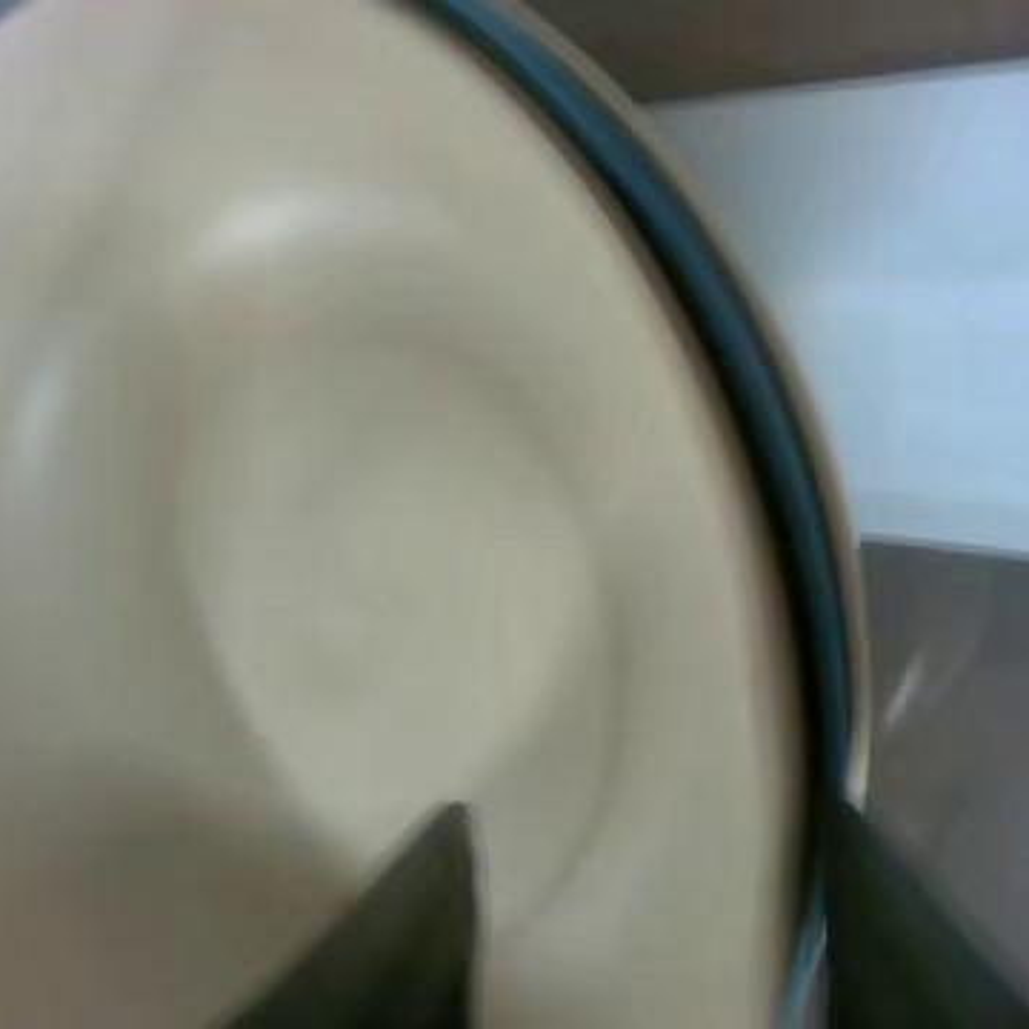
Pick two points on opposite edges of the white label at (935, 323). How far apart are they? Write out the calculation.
Real size ≈ 7.6 cm
Edge pixels: (906, 77), (962, 551)
Apparent size = sqrt((962 - 906)^2 + (551 - 77)^2) = 477 px
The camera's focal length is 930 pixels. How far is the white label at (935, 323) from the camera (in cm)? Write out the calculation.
Distance from the camera = focal length * real size / apparent size = 930 * 7.6 / 477 = 14.8 cm
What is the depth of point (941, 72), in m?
0.14
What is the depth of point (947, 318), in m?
0.15
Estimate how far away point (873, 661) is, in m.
0.17
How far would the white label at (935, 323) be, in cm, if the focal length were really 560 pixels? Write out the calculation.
Distance from the camera = focal length * real size / apparent size = 560 * 7.6 / 477 = 8.9 cm
